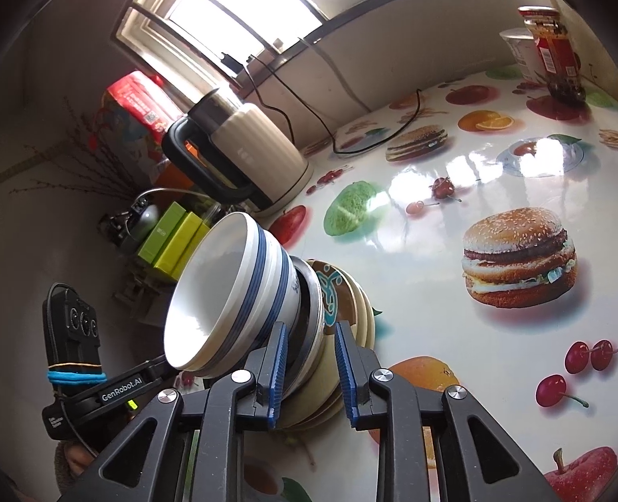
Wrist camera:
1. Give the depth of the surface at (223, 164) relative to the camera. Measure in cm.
approximately 35.9 cm
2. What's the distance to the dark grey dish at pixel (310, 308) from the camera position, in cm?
approximately 14.1 cm
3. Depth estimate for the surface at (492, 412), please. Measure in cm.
approximately 8.4 cm
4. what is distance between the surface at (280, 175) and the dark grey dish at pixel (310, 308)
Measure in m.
approximately 0.302 m
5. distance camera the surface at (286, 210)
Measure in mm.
approximately 405 mm
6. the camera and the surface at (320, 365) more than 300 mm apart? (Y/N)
N
